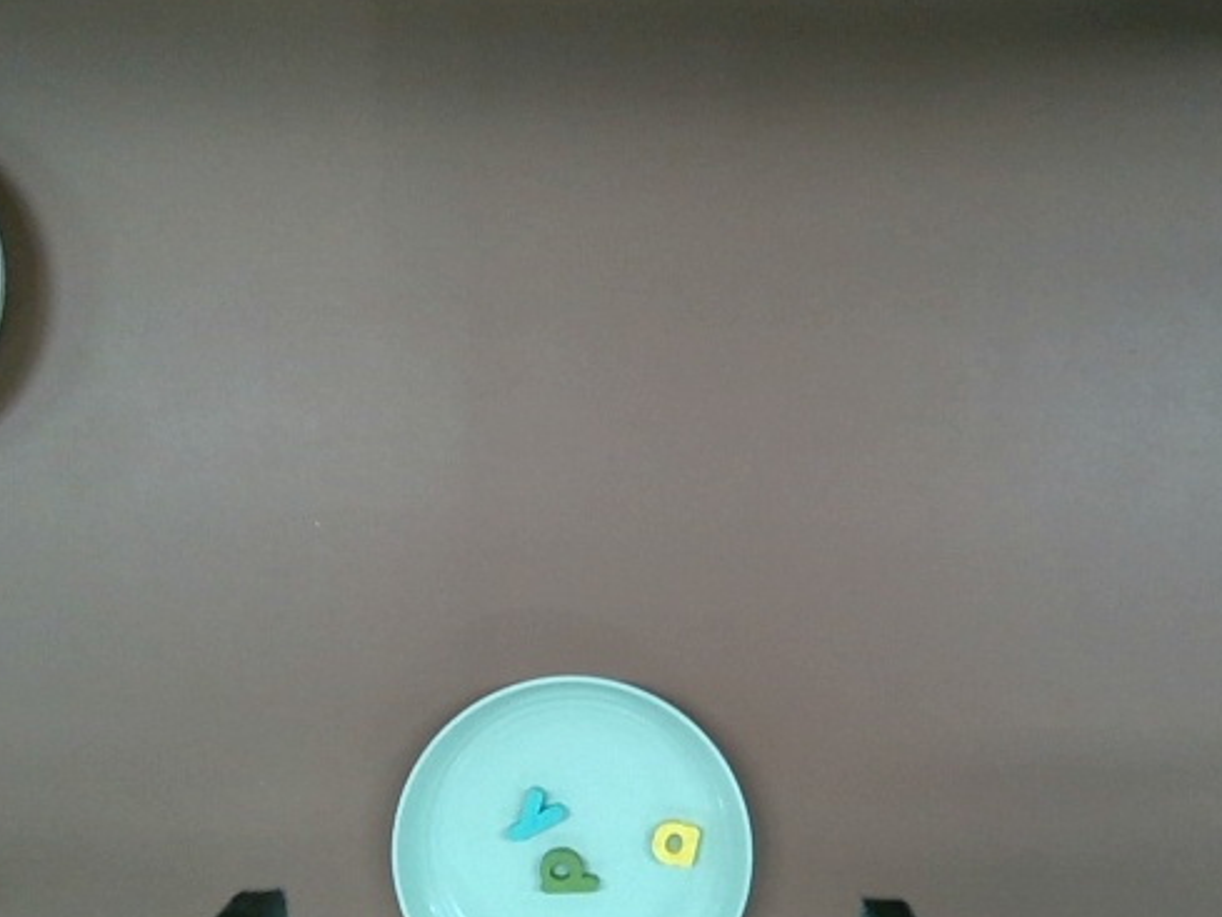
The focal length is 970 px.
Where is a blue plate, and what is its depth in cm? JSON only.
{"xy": [571, 850], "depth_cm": 54.7}
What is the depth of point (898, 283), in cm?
53.9
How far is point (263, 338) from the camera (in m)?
0.548
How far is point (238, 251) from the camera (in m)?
0.547
